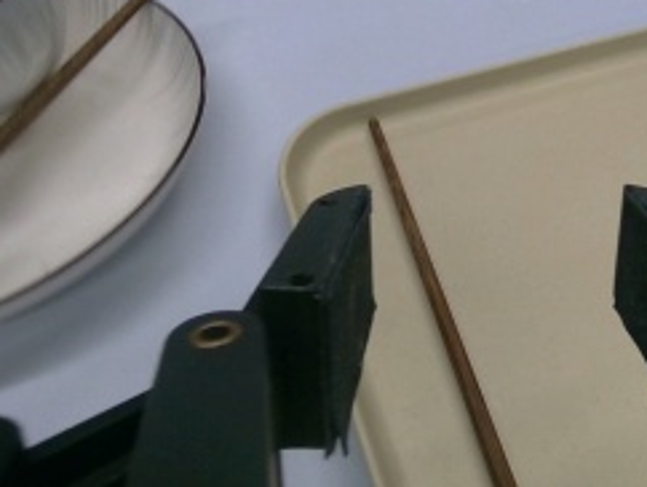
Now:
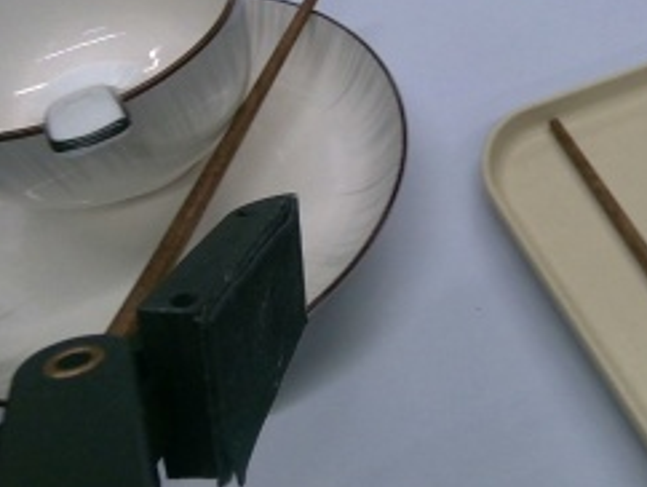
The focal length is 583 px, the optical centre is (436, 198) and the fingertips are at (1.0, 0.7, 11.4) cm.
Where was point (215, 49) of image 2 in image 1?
out of view
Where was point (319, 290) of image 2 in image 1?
[46, 272]
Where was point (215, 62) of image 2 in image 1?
out of view
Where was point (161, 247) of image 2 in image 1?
out of view
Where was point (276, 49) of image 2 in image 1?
[97, 34]
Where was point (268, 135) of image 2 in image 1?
[85, 116]
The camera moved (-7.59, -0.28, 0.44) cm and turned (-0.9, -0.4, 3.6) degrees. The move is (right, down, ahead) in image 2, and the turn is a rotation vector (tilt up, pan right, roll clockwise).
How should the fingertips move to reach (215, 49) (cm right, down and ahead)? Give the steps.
Same point in image 1: out of view, so can't triangulate
Depth by eye ≈ 17.5 cm
Right of the camera = (x - centre x) × depth / focal length = (215 - 436) × 17.5 / 583 = -6.6 cm
Down from the camera = (y - centre y) × depth / focal length = (49 - 198) × 17.5 / 583 = -4.5 cm
Offset = (right, down, depth) - fingertips = (-6.6, -4.5, 17.5) - (1.0, 0.7, 11.4) = (-7.6, -5.2, 6.1) cm
Would closing now pinch that exact spot? no
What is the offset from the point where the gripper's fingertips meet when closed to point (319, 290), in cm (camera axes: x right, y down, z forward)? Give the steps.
Same point in image 1: (46, 272)
Lens distortion: small
Without the rotation = (46, 272) rotated by (0.9, 0.4, -3.6) degrees = (58, 286)
Disparity in x = 58 - 319 = -261 px
Pixels from centre = 58 - 436 = -378 px
Depth = (focal length × move right - pixels from centre × move ahead) / disparity = (583 × (-7.59) - (-378) × 0.44) / (-261) = (-4424.97 - (-166.32)) / (-261) = -4258.65 / (-261) = 16.3 cm
Right of the camera = (x - centre x) × depth / focal length = (319 - 436) × 16.3 / 583 = -3.3 cm
Down from the camera = (y - centre y) × depth / focal length = (290 - 198) × 16.3 / 583 = 2.6 cm
Offset = (right, down, depth) - fingertips = (-3.3, 2.6, 16.3) - (1.0, 0.7, 11.4) = (-4.3, 1.9, 4.9) cm
Would closing now pinch that exact spot? no
